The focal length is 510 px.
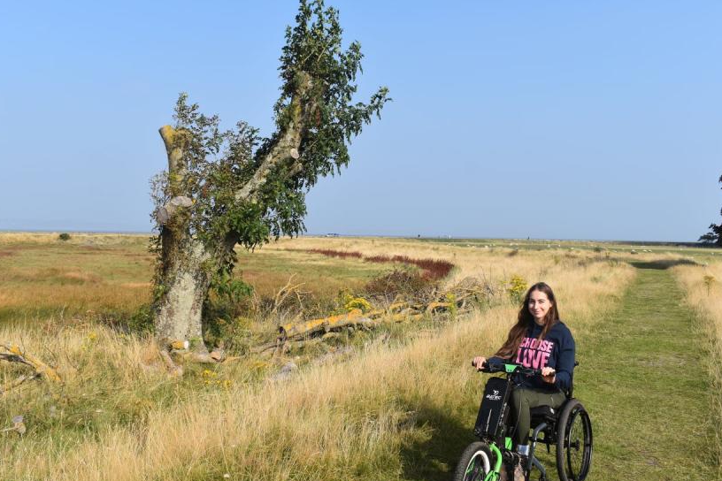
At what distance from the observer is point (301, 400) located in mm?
5989

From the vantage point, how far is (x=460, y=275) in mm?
27944

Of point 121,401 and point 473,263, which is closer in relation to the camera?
point 121,401

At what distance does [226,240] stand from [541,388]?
24.0ft

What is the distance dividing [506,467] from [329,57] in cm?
887

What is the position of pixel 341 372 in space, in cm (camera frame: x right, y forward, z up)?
(-28, 708, -185)

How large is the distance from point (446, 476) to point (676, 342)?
31.5 ft

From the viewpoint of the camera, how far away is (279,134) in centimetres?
1111

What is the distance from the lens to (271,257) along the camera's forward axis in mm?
49880

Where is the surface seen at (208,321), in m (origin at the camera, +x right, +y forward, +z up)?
(-3.47, 11.42, -1.84)

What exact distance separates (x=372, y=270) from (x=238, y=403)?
30.5 metres

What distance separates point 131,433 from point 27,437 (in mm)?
1197

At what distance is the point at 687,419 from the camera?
6.97m

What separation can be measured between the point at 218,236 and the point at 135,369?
2987mm

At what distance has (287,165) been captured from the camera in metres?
10.7

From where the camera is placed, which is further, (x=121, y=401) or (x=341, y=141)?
(x=341, y=141)

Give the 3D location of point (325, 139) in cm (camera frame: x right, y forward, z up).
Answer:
(-78, 1098, 218)

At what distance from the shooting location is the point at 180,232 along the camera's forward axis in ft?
32.2

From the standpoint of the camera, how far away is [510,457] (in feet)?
14.1

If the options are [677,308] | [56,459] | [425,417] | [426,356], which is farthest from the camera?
[677,308]

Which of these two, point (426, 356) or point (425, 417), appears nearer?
point (425, 417)

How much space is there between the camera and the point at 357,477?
15.8ft

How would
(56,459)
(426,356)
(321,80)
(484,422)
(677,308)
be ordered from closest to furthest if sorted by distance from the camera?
(484,422)
(56,459)
(426,356)
(321,80)
(677,308)
